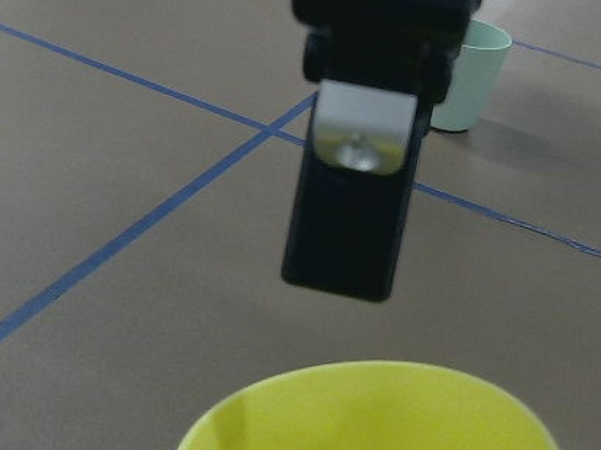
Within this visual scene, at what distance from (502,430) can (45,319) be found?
278 millimetres

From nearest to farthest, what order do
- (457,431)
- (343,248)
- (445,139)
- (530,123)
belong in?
(343,248) → (457,431) → (445,139) → (530,123)

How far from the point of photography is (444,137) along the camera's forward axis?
59.3 cm

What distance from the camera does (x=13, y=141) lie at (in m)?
0.493

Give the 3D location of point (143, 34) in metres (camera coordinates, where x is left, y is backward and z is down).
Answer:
(0.159, -0.686, -0.194)

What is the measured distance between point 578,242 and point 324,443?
38.3cm

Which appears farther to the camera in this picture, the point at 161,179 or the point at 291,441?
the point at 161,179

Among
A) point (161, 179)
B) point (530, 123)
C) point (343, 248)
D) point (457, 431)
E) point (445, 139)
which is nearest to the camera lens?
point (343, 248)

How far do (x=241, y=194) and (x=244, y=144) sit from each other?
0.227 ft

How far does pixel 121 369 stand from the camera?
0.341 metres

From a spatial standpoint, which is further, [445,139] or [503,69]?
[503,69]

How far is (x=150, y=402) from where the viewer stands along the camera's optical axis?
32.7 centimetres

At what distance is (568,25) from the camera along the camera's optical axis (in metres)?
0.914

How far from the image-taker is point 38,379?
33.0 cm

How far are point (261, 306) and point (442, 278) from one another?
4.80 inches

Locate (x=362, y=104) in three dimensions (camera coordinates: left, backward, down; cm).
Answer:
(-1.1, -11.6, -2.1)

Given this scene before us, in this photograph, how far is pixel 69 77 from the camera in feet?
1.919

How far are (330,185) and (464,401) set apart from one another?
0.211ft

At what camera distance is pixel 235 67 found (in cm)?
65.2

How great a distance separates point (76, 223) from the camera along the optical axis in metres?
0.428

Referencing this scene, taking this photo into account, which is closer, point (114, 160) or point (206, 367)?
point (206, 367)

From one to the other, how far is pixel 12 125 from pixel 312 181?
44.5cm

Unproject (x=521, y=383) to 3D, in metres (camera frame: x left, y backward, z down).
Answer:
(-0.120, -0.368, 0.087)
